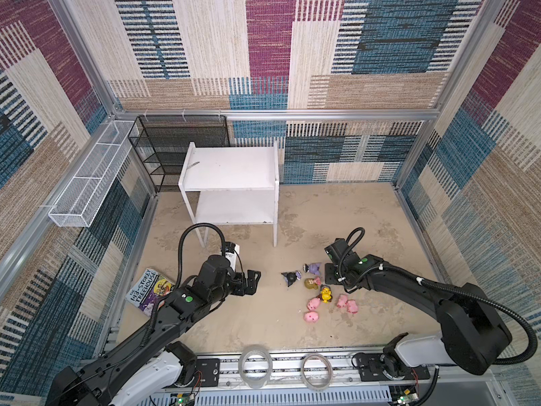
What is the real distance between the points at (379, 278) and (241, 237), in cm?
58.6
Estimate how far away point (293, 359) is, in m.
0.79
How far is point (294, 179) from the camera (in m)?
1.26
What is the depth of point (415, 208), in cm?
115.4
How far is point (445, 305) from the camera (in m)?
0.45
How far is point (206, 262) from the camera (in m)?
0.60
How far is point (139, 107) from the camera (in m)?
0.95
